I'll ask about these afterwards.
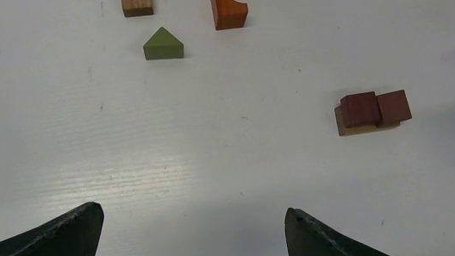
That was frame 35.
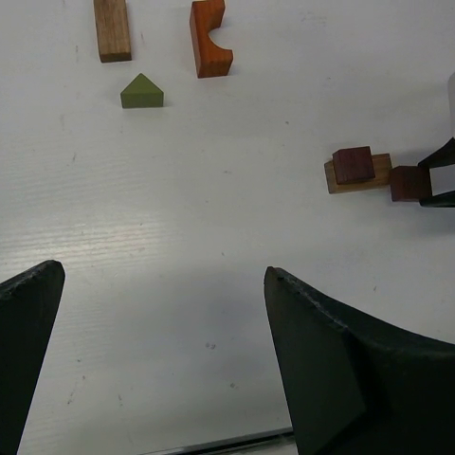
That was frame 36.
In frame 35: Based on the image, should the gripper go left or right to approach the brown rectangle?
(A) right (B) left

(B)

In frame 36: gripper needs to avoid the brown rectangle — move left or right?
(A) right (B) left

(B)

